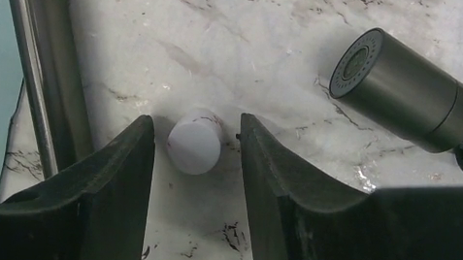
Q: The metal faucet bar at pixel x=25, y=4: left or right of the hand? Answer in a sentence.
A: To center on the metal faucet bar at pixel x=25, y=4, the arm must translate left.
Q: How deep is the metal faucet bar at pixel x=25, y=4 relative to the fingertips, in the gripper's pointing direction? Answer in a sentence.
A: Along the tool axis, the metal faucet bar at pixel x=25, y=4 sits beyond the tool tip by 2.1 cm.
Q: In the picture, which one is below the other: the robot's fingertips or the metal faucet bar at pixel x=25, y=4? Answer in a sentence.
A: In the picture, the robot's fingertips are below the metal faucet bar at pixel x=25, y=4.
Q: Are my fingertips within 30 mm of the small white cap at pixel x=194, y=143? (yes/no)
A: yes
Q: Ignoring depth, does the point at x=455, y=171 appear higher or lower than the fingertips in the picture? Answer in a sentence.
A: The point at x=455, y=171 is lower in the picture.
